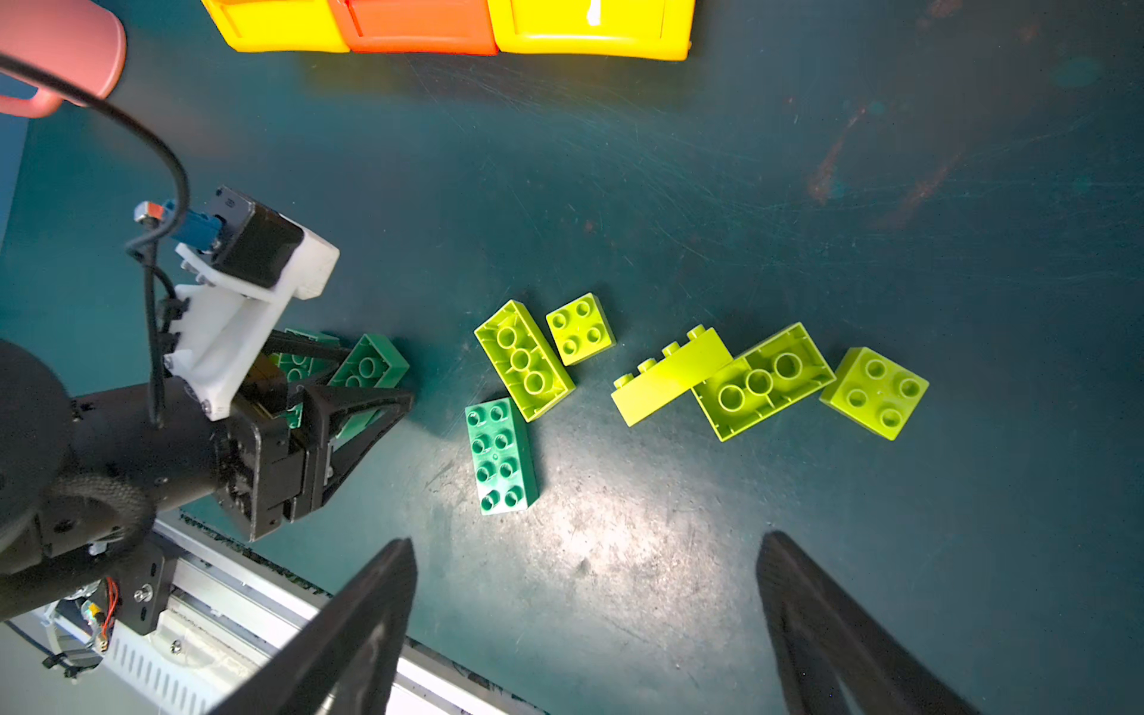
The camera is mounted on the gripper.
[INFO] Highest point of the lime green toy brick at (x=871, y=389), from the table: 25 mm
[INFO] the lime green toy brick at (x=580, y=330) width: 34 mm
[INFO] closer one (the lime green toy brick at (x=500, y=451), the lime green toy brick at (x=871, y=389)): the lime green toy brick at (x=871, y=389)
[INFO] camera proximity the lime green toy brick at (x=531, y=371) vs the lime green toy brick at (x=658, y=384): the lime green toy brick at (x=658, y=384)
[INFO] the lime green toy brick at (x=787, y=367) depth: 218 mm
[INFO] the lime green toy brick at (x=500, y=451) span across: 36 mm
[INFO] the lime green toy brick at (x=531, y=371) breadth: 38 mm
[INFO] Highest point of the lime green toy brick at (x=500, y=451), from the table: 23 mm
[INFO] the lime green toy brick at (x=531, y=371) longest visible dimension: 67 mm
